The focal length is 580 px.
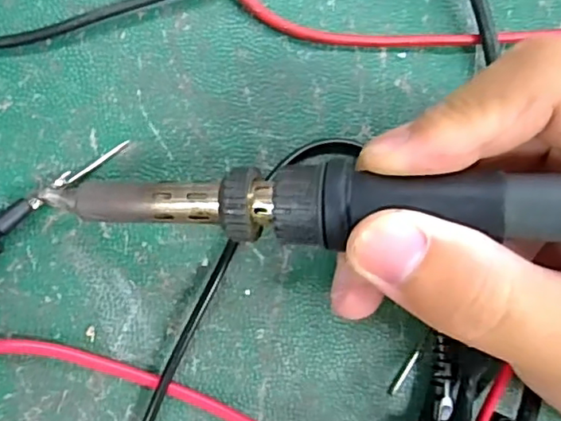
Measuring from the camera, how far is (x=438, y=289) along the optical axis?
0.129 meters

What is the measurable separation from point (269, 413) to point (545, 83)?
5.03 inches

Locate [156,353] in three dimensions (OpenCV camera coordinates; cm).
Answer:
(-4.0, 4.5, 18.2)

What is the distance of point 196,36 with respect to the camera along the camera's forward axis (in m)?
0.189

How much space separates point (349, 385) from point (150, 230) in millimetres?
84

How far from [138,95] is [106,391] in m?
0.094

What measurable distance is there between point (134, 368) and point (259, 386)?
0.041 meters

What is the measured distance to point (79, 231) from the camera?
177 millimetres

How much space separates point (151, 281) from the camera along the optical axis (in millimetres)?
183

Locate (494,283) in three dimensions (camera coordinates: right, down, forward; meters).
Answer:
(0.044, 0.015, 0.127)

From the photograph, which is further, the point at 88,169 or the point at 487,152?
the point at 88,169

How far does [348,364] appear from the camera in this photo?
7.90 inches

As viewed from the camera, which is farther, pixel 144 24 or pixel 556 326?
pixel 144 24

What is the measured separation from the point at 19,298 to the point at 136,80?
0.255ft

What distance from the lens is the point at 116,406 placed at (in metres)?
0.179

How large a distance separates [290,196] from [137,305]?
0.233 ft

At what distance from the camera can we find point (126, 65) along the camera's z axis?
0.182 metres

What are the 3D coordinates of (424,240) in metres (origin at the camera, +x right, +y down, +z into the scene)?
(0.031, 0.006, 0.131)

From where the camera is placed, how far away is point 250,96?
19.3cm

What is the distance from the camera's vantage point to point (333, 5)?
20.1cm
